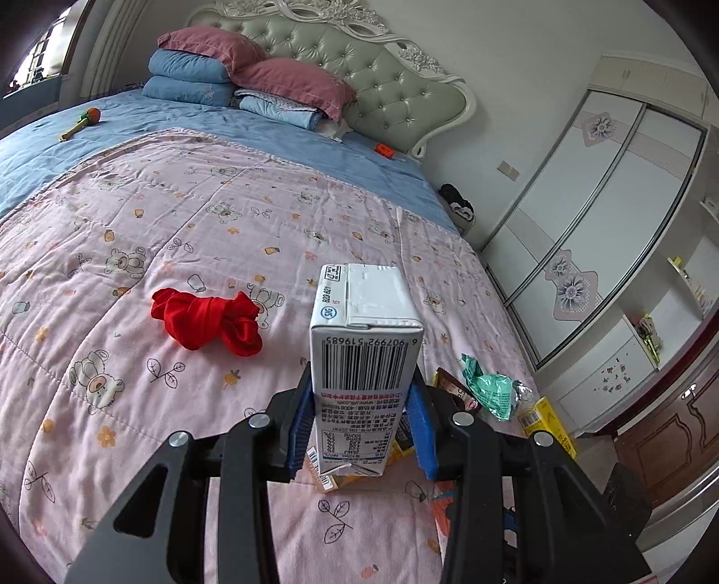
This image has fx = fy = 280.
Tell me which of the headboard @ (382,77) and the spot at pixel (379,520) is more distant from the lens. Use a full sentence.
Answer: Between the spot at pixel (379,520) and the headboard @ (382,77), the one that lies farther from the camera is the headboard @ (382,77).
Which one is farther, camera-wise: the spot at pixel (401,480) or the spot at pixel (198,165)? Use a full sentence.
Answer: Given the spot at pixel (401,480) and the spot at pixel (198,165), the farther one from the lens is the spot at pixel (198,165).
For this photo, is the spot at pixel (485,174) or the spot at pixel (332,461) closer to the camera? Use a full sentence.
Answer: From the camera's viewpoint, the closer of the spot at pixel (485,174) and the spot at pixel (332,461) is the spot at pixel (332,461).
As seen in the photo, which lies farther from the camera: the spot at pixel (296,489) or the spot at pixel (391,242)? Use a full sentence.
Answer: Comparing the spot at pixel (391,242) and the spot at pixel (296,489), the more distant object is the spot at pixel (391,242).
